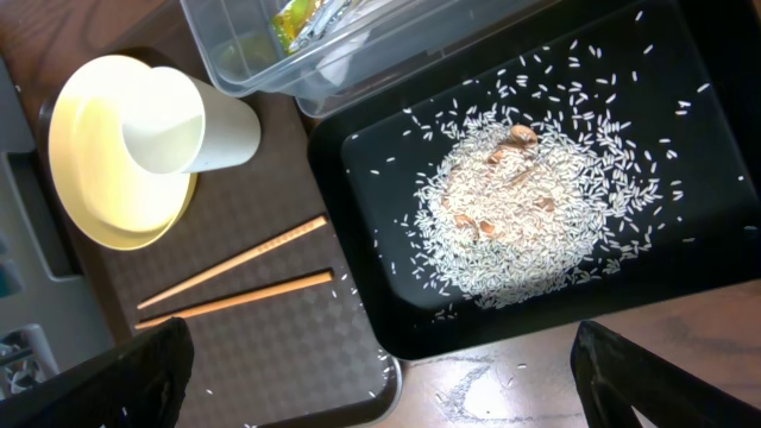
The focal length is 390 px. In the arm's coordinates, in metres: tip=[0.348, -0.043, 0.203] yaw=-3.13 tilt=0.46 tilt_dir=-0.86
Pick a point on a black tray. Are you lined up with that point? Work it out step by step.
Black tray: pixel (704, 35)
Going straight down, the gripper lands at: (461, 236)
Offset right in the picture ~ 0.144 m
Offset up in the picture ~ 0.131 m
Picture right, in the arm's axes = (cos(yaw), sin(yaw)) = (cos(-3.13), sin(-3.13)) = (-1.000, -0.012)
Picture up, in the arm's axes = (-sin(yaw), cos(yaw)) = (0.012, -1.000)
Move = offset right * picture right + offset up * picture up = 0.144 * (-1.000, -0.012) + 0.131 * (0.012, -1.000) = (-0.142, -0.133) m
New position = tip + move = (0.348, -0.043) + (-0.142, -0.133) = (0.206, -0.176) m
Distance to move = sqrt((-0.142)**2 + (-0.133)**2) = 0.195 m
Lined up (within 0.02 m)? 0.195 >= 0.02, so no
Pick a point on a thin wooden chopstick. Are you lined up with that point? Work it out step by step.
Thin wooden chopstick: pixel (321, 278)
Going straight down, the gripper lands at: (461, 236)
Offset right in the picture ~ -0.118 m
Offset up in the picture ~ -0.043 m
Picture right, in the arm's axes = (cos(yaw), sin(yaw)) = (cos(-3.13), sin(-3.13)) = (-1.000, -0.012)
Picture up, in the arm's axes = (-sin(yaw), cos(yaw)) = (0.012, -1.000)
Move = offset right * picture right + offset up * picture up = -0.118 * (-1.000, -0.012) + (-0.043) * (0.012, -1.000) = (0.117, 0.044) m
New position = tip + move = (0.348, -0.043) + (0.117, 0.044) = (0.465, 0.001) m
Distance to move = sqrt(0.117**2 + 0.044**2) = 0.125 m
Lined up (within 0.02 m)? 0.125 >= 0.02, so no
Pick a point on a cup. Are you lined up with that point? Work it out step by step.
Cup: pixel (192, 128)
Going straight down, the gripper lands at: (461, 236)
Offset right in the picture ~ -0.201 m
Offset up in the picture ~ 0.081 m
Picture right, in the arm's axes = (cos(yaw), sin(yaw)) = (cos(-3.13), sin(-3.13)) = (-1.000, -0.012)
Picture up, in the arm's axes = (-sin(yaw), cos(yaw)) = (0.012, -1.000)
Move = offset right * picture right + offset up * picture up = -0.201 * (-1.000, -0.012) + 0.081 * (0.012, -1.000) = (0.202, -0.079) m
New position = tip + move = (0.348, -0.043) + (0.202, -0.079) = (0.550, -0.122) m
Distance to move = sqrt(0.202**2 + (-0.079)**2) = 0.217 m
Lined up (within 0.02 m)? 0.217 >= 0.02, so no
